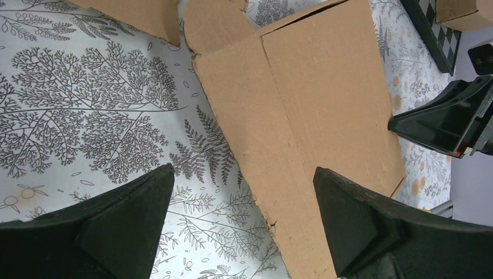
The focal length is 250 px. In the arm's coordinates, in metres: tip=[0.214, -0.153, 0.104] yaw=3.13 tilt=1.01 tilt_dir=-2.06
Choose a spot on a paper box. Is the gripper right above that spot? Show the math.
Paper box: at (151, 14)
Going straight down, the gripper lands at: (183, 161)
Error right in the image ≈ -0.036 m
Error up in the image ≈ 0.108 m
Image right, in the arm's axes = (cos(yaw), sin(yaw)) = (cos(3.13), sin(3.13)) = (-1.000, 0.012)
Image up, in the arm's axes = (-sin(yaw), cos(yaw)) = (-0.012, -1.000)
Move = error right × image right + error up × image up = -0.036 × (-1.000, 0.012) + 0.108 × (-0.012, -1.000) = (0.035, -0.108) m
Target = tip + move = (0.214, -0.153) + (0.035, -0.108) = (0.249, -0.261) m
Length of the move = √(0.035² + (-0.108)²) = 0.114 m
Lined up (within 0.02 m)? 0.114 ≥ 0.02, so no
